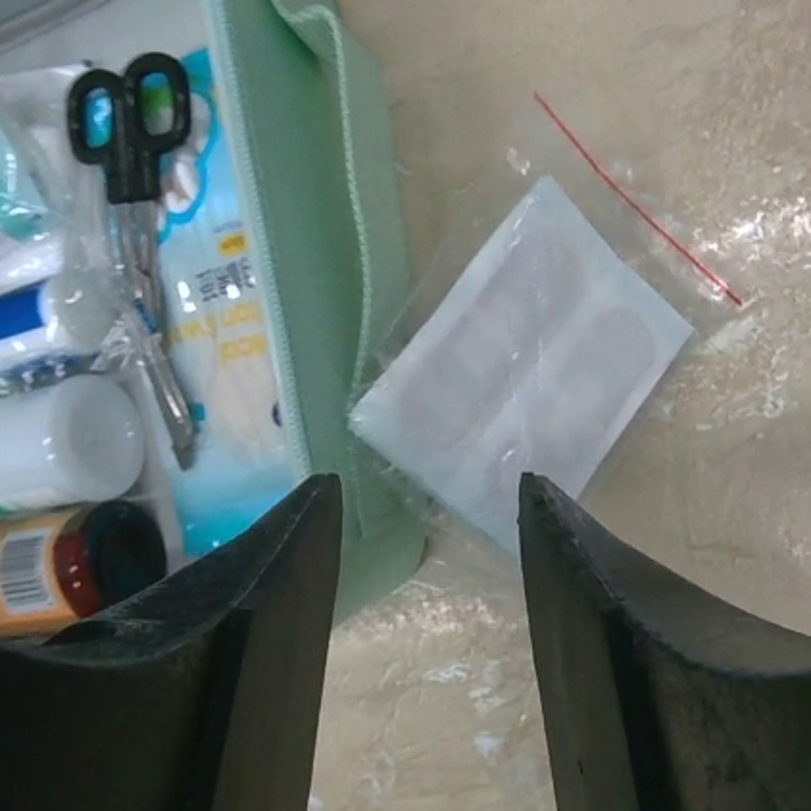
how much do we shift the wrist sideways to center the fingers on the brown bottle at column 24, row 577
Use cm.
left: 13.9 centimetres
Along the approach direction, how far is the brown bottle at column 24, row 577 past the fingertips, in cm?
~3.6 centimetres
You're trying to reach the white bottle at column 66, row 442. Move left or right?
left
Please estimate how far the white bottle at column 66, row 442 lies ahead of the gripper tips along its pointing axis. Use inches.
~2.8 inches
